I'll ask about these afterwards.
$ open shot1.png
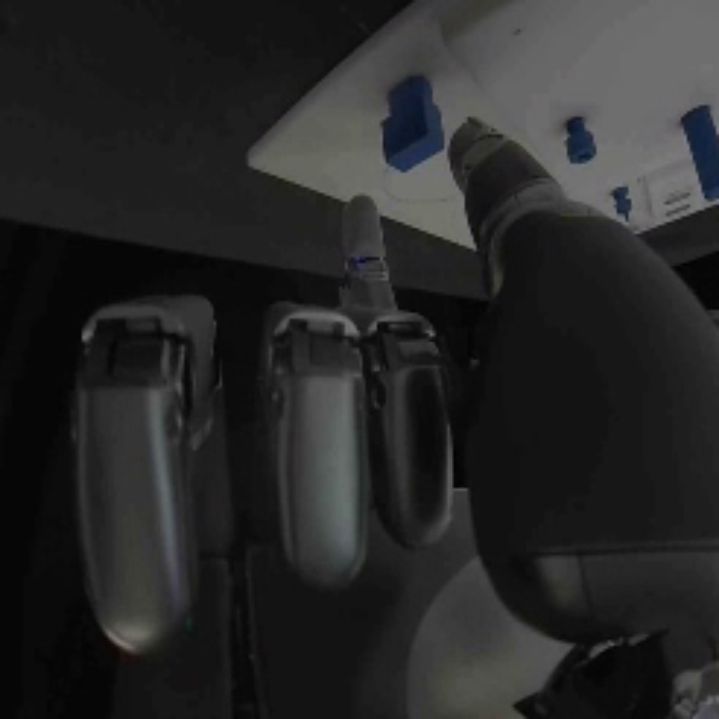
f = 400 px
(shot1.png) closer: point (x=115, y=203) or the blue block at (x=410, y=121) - The blue block at (x=410, y=121).
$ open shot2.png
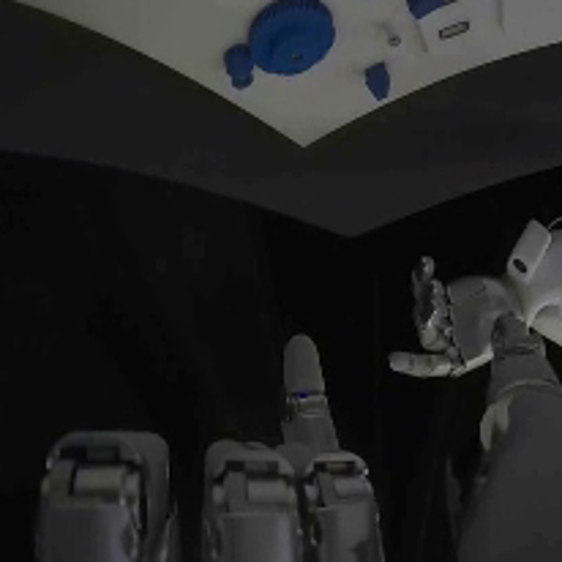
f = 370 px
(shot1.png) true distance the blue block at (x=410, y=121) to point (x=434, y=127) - 1 cm.
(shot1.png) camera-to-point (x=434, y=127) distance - 13 cm.
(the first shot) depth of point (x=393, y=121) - 13 cm.
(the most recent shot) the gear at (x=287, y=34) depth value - 25 cm.
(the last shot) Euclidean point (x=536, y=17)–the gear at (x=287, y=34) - 21 cm.
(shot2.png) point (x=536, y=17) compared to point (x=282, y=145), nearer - Point (x=536, y=17).
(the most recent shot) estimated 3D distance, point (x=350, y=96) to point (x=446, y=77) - 10 cm.
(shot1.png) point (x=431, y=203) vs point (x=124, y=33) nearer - Point (x=124, y=33).
